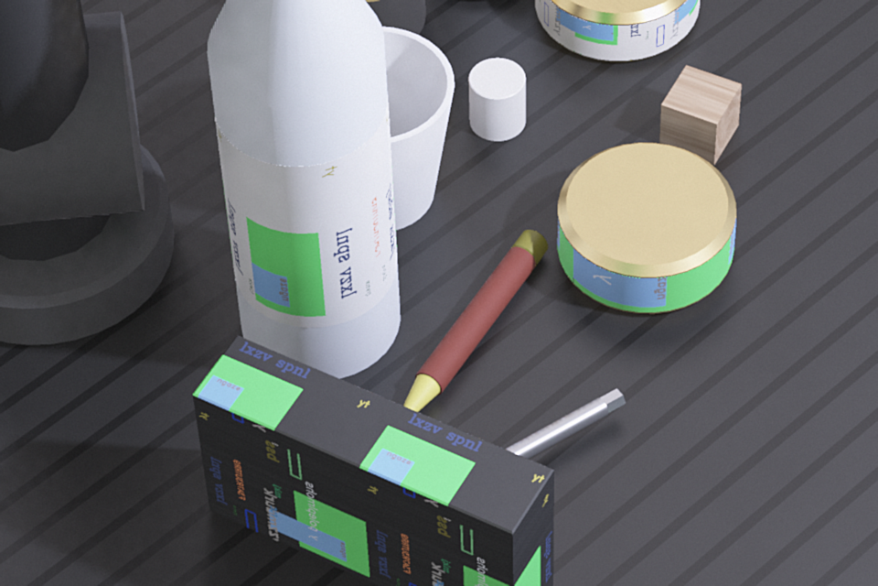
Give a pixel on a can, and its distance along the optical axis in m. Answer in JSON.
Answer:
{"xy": [646, 227], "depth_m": 1.382}

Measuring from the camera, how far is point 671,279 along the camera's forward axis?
53.98 inches

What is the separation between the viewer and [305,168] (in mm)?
1259

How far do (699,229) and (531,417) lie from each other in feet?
0.396

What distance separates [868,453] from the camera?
133.8 cm

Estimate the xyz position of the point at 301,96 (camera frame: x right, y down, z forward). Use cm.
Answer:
(-5.8, -8.2, 122.8)

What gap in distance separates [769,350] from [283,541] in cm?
25.0

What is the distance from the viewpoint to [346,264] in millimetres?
1314

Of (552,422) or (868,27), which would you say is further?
(868,27)

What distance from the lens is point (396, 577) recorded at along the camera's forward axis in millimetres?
1284

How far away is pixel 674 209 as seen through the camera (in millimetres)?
1389

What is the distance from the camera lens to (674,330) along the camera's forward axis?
1387 millimetres

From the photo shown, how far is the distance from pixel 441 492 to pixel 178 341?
0.218 m

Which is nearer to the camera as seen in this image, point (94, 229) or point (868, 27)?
point (94, 229)

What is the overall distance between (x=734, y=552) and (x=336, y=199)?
0.238 m

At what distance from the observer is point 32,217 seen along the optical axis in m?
1.345

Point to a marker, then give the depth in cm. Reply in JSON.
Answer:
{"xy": [476, 319], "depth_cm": 137.7}

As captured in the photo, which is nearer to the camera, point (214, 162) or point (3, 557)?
point (3, 557)

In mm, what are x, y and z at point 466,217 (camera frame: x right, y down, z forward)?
(14, -37, 1436)
